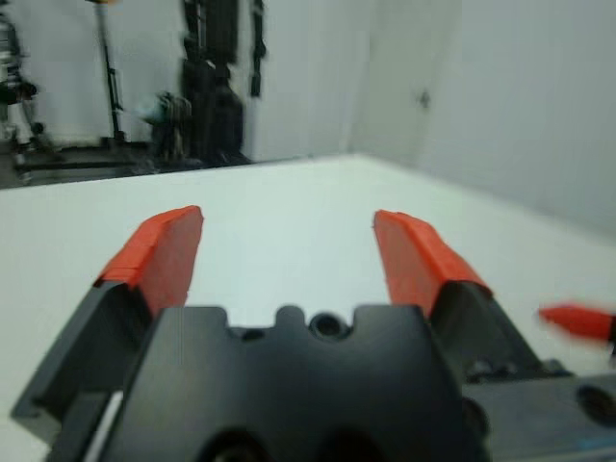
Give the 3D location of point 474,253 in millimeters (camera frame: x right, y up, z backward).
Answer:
(309, -18, -485)

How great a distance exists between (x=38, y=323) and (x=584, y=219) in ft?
8.58

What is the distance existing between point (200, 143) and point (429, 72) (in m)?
2.12

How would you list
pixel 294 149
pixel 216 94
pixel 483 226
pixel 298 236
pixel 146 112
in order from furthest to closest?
pixel 294 149 > pixel 146 112 > pixel 216 94 > pixel 483 226 > pixel 298 236

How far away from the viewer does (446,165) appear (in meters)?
2.52

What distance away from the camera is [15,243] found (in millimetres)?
295

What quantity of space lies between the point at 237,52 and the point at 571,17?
206.4 cm

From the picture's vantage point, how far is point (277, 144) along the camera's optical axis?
3117 mm

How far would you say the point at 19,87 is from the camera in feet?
4.95

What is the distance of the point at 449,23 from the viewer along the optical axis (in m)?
2.32

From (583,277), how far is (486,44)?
2.45 m

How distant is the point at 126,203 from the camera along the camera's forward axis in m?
0.42

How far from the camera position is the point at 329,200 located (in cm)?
59.6

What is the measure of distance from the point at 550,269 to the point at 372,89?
3.22m

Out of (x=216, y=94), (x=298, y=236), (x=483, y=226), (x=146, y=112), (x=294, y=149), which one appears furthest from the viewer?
(x=294, y=149)

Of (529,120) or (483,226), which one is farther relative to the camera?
(529,120)

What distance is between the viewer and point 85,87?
206.4 centimetres

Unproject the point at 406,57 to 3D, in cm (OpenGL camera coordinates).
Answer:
(108.5, 174.3, -270.2)

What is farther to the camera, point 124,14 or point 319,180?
point 124,14

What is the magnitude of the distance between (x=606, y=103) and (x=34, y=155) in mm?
3503

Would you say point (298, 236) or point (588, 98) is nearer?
point (298, 236)

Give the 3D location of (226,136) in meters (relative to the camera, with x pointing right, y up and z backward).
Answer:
(-0.412, 0.685, -1.853)

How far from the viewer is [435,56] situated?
2459 millimetres
